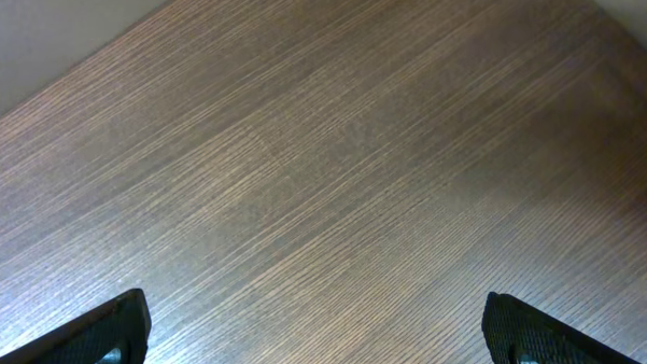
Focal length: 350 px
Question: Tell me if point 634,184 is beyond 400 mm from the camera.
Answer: No.

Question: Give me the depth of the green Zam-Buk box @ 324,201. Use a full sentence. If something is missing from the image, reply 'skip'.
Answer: skip

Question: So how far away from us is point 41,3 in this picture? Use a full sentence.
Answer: The distance from the camera to point 41,3 comes out to 242 mm.

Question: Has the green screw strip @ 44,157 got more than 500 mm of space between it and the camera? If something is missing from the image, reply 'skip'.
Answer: skip

